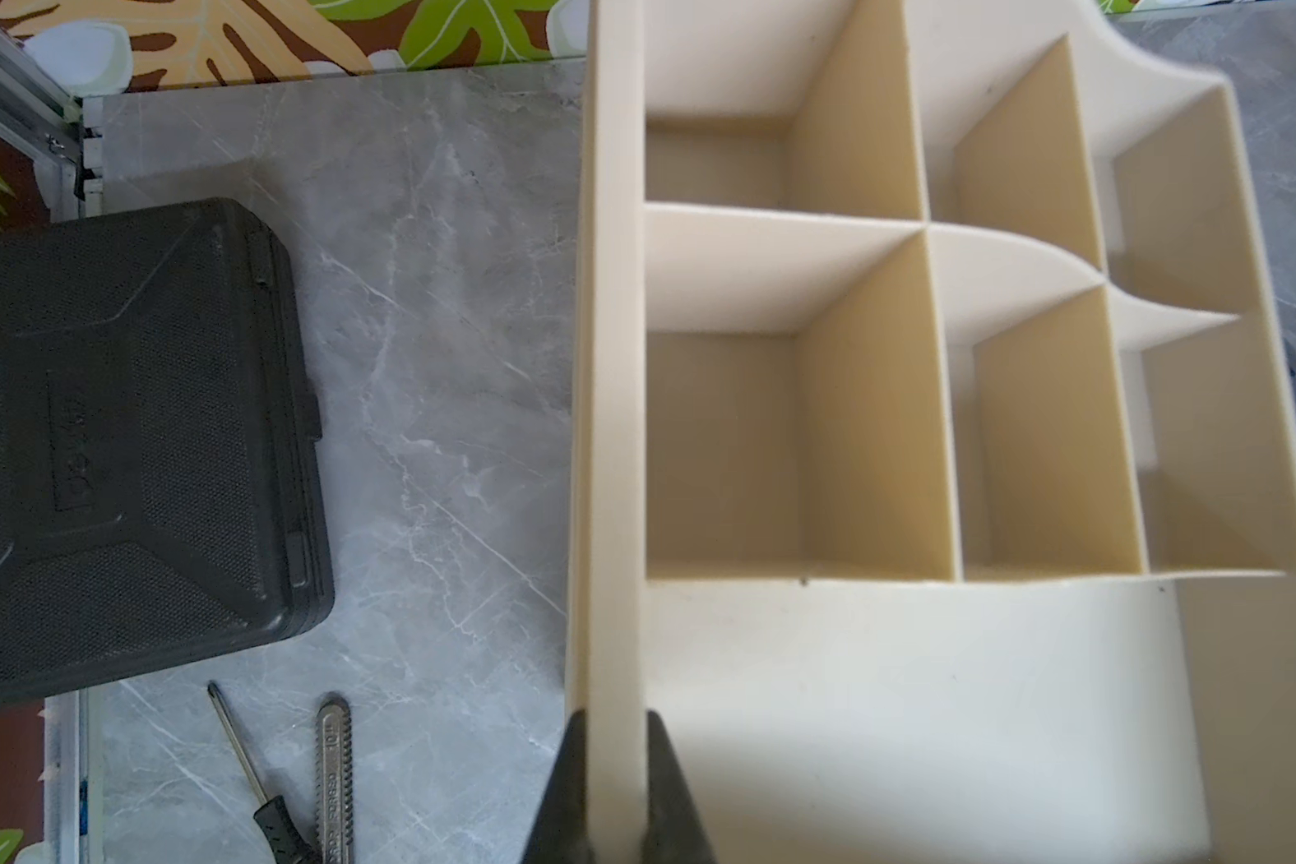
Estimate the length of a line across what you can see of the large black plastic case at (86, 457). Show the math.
Actual span ≈ 22.6 cm
Opposite edges: (47, 227), (123, 676)
Apparent span = √((123 − 47)² + (676 − 227)²) = 455 px
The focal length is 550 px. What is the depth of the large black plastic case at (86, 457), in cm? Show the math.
Depth = focal length × actual span ÷ apparent span = 550 × 22.6 ÷ 455 = 27.3 cm
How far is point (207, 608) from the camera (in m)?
0.273
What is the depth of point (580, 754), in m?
0.080
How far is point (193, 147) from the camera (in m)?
0.377
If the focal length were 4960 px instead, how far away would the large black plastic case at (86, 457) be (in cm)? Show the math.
Depth = focal length × actual span ÷ apparent span = 4960 × 22.6 ÷ 455 = 246.4 cm
